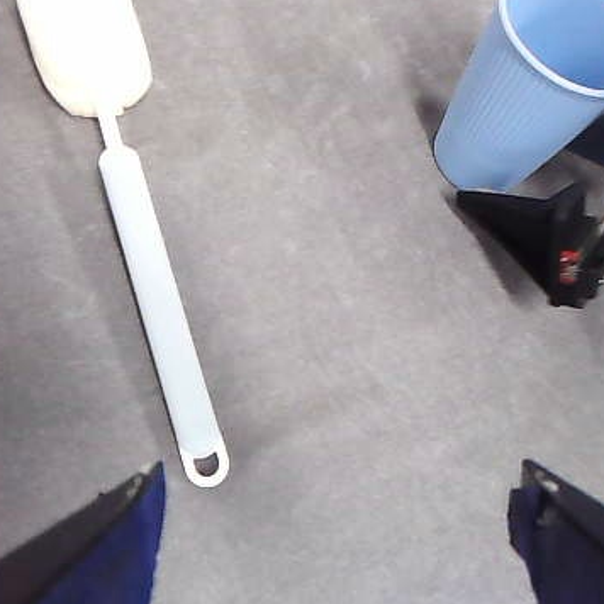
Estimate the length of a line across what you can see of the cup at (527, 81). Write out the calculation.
Real size ≈ 7.0 cm
Edges: (485, 31), (573, 136)
Apparent size = √((573 - 485)² + (136 - 31)²) = 137 px
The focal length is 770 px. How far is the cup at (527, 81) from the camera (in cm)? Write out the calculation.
Distance = focal length · real size / apparent size = 770 · 7.0 / 137 = 39.3 cm
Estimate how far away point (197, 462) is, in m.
0.34
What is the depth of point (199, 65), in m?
0.45
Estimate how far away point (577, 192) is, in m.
0.40
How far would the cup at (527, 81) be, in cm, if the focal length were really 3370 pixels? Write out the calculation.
Distance = focal length · real size / apparent size = 3370 · 7.0 / 137 = 172.2 cm
